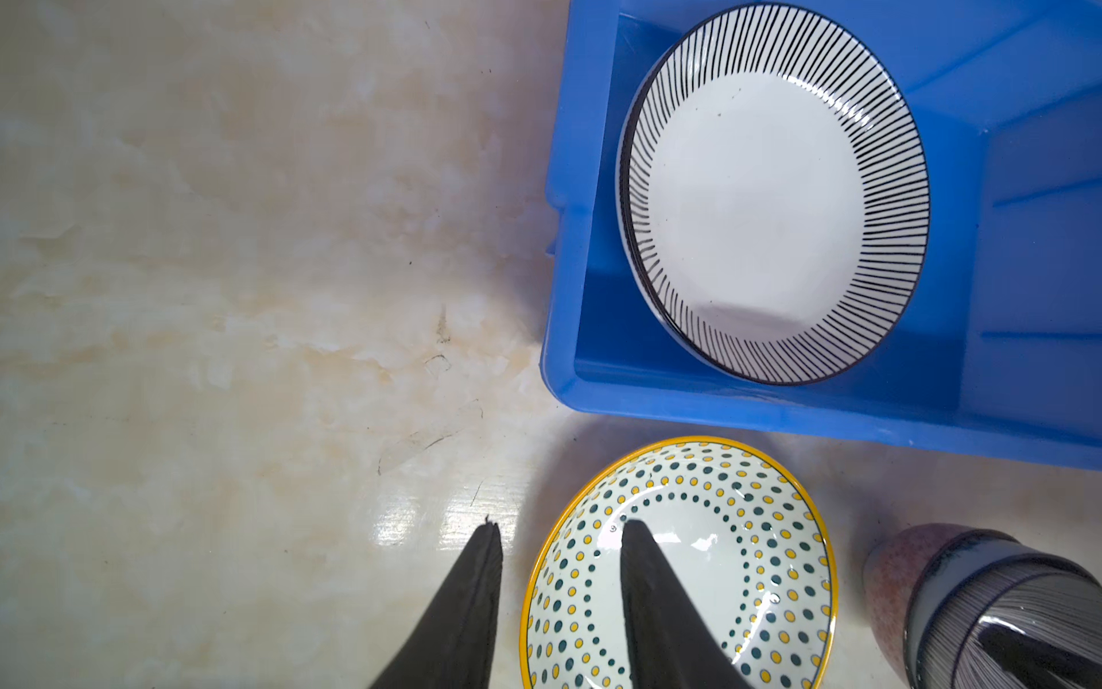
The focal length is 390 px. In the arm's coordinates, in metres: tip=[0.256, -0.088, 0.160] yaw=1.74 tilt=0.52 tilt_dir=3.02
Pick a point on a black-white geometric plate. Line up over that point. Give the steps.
Black-white geometric plate: pixel (775, 182)
Where the gripper would land: (512, 424)
Offset right in the picture ≈ 0.164 m
Offset up in the picture ≈ 0.142 m
Picture right, in the arm's axes = (cos(yaw), sin(yaw)) = (cos(1.74), sin(1.74)) = (-0.168, 0.986)
Picture up, in the arm's axes = (-sin(yaw), cos(yaw)) = (-0.986, -0.168)
Move = offset right · picture right + offset up · picture up = 0.164 · (-0.168, 0.986) + 0.142 · (-0.986, -0.168) = (-0.168, 0.138) m
Goal = tip + move = (0.256, -0.088) + (-0.168, 0.138) = (0.088, 0.050) m
Length of the move = √((-0.168)² + 0.138²) = 0.217 m
Lined up before the move (within 0.02 m)? 0.217 ≥ 0.02, so no
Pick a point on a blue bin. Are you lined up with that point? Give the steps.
Blue bin: pixel (981, 379)
Where the gripper would land: (512, 424)
Offset right in the picture ≈ 0.359 m
Offset up in the picture ≈ 0.020 m
Picture right, in the arm's axes = (cos(yaw), sin(yaw)) = (cos(1.74), sin(1.74)) = (-0.168, 0.986)
Picture up, in the arm's axes = (-sin(yaw), cos(yaw)) = (-0.986, -0.168)
Move = offset right · picture right + offset up · picture up = 0.359 · (-0.168, 0.986) + 0.020 · (-0.986, -0.168) = (-0.080, 0.351) m
Goal = tip + move = (0.256, -0.088) + (-0.080, 0.351) = (0.176, 0.263) m
Length of the move = √((-0.080)² + 0.351²) = 0.360 m
Lined up (within 0.02 m)? 0.360 ≥ 0.02, so no
